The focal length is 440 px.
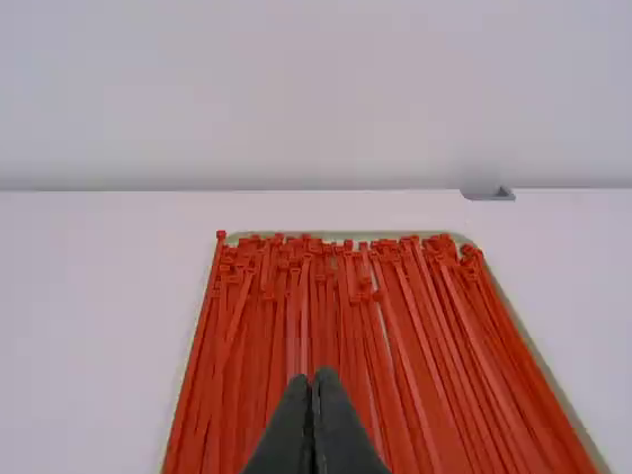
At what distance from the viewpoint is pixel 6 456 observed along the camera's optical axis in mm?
262

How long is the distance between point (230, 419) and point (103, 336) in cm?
13.4

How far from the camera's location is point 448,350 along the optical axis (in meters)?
0.337

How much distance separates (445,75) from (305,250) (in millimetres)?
275

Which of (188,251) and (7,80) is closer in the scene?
(188,251)

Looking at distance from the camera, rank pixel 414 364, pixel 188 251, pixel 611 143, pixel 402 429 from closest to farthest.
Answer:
pixel 402 429 → pixel 414 364 → pixel 188 251 → pixel 611 143

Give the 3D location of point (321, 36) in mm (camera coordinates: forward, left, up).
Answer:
(489, -6, 225)

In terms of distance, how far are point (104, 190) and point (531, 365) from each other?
1.726ft

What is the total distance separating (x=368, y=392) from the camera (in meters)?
0.304

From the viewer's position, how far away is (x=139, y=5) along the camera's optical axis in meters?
0.461

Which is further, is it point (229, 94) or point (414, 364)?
point (229, 94)

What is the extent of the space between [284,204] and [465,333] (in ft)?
0.880

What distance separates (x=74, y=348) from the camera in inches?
13.10

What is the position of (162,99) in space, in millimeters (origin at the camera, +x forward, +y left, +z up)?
(516, 182, 163)

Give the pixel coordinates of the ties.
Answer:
[415, 331]

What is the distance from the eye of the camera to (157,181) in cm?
57.3

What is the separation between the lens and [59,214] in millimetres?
497

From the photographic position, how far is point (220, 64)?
0.499 metres
